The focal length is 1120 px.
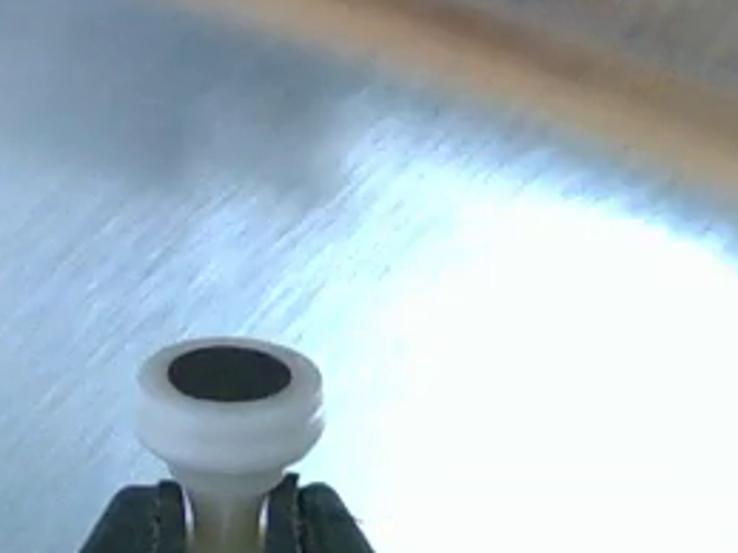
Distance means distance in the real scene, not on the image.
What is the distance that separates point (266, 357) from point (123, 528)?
0.074 ft

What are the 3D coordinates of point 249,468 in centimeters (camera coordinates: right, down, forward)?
(-1.0, 1.5, 8.9)

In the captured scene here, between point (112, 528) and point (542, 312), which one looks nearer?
point (112, 528)

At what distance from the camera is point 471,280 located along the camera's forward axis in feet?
0.443

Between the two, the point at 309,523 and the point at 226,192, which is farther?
the point at 226,192

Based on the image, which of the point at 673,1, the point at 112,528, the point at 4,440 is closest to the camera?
the point at 112,528

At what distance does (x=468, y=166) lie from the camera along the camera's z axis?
13.0 cm

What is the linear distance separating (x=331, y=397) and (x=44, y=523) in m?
0.045

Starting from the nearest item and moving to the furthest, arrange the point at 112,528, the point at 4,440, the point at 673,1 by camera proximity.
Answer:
the point at 112,528
the point at 673,1
the point at 4,440

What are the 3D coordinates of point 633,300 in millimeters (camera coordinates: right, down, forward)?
(30, 2, 135)

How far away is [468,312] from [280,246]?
0.93 inches

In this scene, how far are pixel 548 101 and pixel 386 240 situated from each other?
2.5 centimetres

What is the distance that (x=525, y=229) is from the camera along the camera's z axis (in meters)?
0.132

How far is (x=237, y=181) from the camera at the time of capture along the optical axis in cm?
13.3

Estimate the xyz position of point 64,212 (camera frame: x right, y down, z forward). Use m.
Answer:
(-0.038, -0.008, 0.136)

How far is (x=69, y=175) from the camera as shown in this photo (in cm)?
13.4

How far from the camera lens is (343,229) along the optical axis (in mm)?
134

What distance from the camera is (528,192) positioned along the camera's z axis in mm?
131

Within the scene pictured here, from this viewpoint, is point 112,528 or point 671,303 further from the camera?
point 671,303

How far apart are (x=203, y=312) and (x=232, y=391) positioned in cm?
4.7

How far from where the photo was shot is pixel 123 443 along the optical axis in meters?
0.146

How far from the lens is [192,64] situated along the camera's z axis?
5.05 inches
